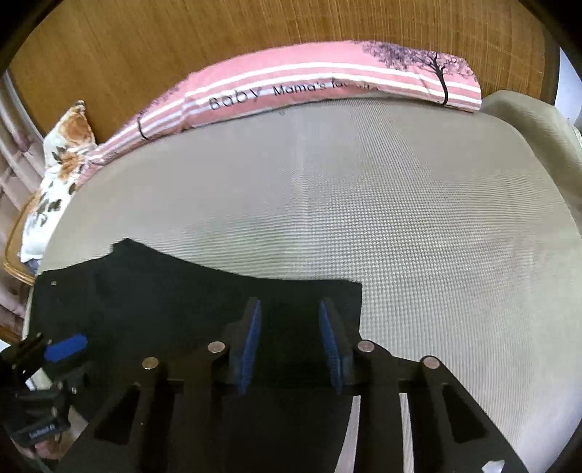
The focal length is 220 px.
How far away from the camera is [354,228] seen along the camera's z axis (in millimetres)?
186

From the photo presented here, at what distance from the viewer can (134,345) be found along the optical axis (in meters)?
0.162

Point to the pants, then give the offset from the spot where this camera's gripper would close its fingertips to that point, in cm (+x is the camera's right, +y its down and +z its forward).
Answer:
[174,298], offset (-10.3, 1.0, 4.9)

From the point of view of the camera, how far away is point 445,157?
0.684ft

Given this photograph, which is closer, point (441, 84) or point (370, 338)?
point (370, 338)

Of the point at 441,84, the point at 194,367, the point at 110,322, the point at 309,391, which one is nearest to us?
the point at 194,367

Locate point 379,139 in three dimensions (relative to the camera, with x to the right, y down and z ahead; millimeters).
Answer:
(113, -133, 241)

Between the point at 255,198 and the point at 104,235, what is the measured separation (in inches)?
10.77

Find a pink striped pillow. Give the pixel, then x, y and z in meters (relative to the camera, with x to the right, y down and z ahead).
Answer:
(312,87), at (0.036, -0.244, 0.280)

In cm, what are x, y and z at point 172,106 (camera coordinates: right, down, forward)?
(-22.2, -26.5, 32.2)

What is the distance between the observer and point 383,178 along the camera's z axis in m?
0.208

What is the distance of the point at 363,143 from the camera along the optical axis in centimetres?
24.2

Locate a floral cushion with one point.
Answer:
(61,156)

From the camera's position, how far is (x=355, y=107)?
0.952 feet

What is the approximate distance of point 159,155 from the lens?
34.9cm

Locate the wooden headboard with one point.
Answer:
[218, 32]

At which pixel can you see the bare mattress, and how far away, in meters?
(436, 237), 0.165 meters

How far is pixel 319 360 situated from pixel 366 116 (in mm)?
313

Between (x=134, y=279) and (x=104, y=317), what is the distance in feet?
0.208

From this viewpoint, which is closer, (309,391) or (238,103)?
(309,391)

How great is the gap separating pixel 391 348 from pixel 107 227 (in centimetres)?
41.5

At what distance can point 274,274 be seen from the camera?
18.0cm
